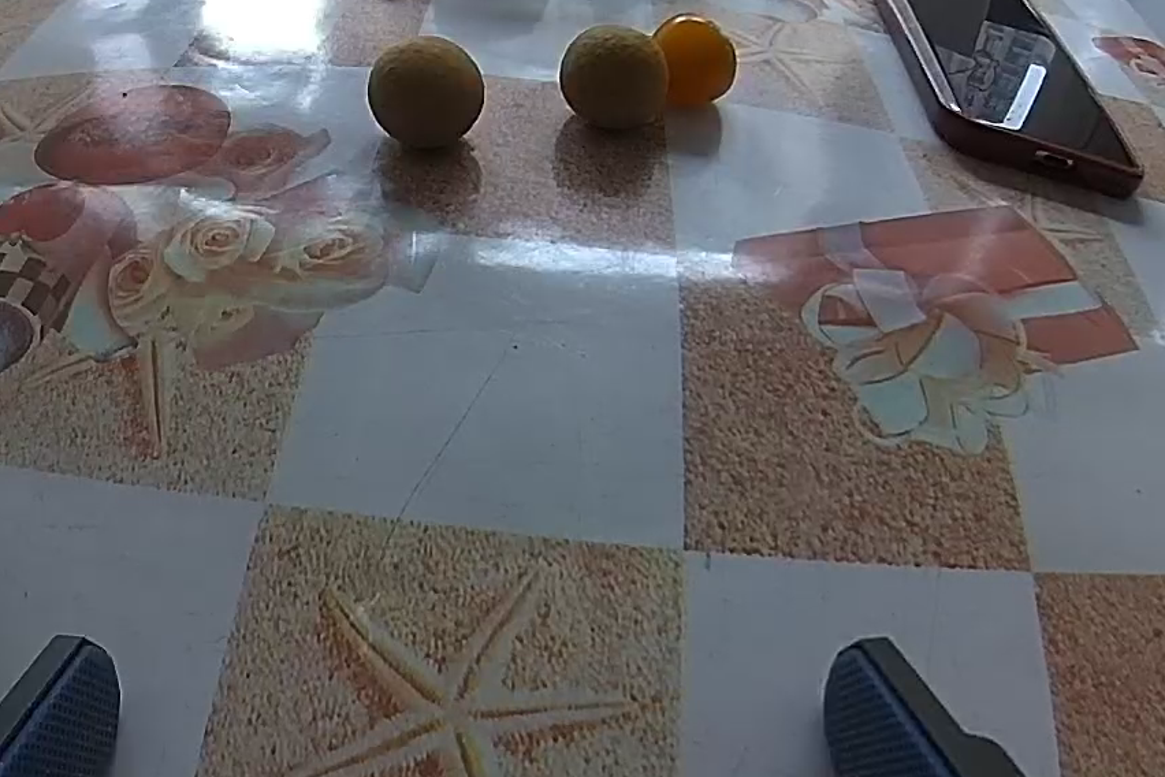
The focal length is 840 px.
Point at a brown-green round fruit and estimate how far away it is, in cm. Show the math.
Pixel: (424, 82)
Opposite edges: (368, 92), (483, 92)
Apparent span = 483 - 368 = 115 px
Real span ~ 2.5 cm
Distance = focal length * real span / apparent span = 840 * 2.5 / 115 = 18.3 cm
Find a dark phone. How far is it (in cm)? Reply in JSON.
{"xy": [1002, 89], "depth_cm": 20.1}
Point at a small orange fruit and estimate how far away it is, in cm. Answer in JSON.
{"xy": [698, 52], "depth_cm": 18.2}
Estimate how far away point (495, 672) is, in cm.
11.5
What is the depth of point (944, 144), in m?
0.20
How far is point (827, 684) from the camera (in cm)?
10.8
